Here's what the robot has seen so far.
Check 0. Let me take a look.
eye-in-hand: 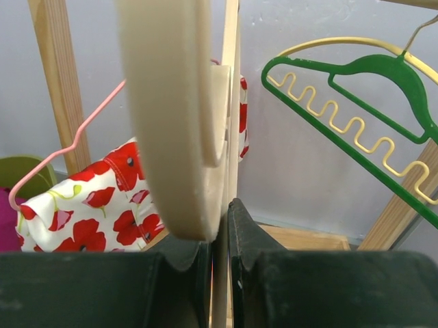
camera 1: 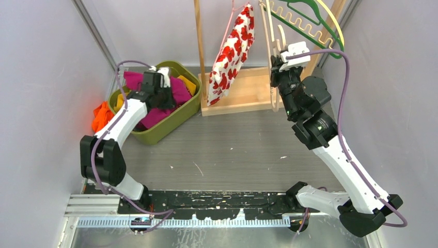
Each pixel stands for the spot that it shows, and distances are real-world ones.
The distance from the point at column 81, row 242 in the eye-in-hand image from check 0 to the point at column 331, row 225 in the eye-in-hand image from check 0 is 62.4 centimeters.
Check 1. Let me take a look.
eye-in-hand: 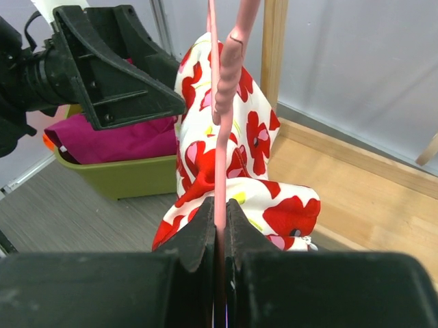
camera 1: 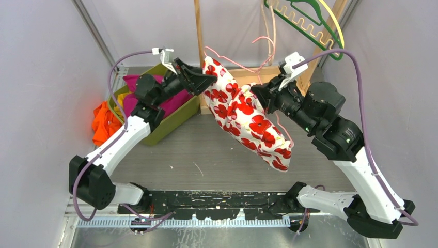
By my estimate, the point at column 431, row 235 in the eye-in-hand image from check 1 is 57.0 centimeters from the camera.
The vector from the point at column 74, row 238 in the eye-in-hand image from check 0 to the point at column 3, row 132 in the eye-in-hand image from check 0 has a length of 64.3 centimeters.
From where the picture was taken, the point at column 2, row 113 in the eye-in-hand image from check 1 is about 30.1 centimeters away.
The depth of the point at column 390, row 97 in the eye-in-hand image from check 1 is 63.6 centimeters.
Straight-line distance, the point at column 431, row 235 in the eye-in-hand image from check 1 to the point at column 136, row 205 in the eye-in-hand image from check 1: 61.9 centimeters.
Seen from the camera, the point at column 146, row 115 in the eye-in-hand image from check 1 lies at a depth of 26.0 centimeters.
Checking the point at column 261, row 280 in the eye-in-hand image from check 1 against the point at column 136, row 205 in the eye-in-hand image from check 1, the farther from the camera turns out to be the point at column 136, row 205 in the eye-in-hand image from check 1.
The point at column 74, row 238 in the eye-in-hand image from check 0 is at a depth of 32.0 centimeters.
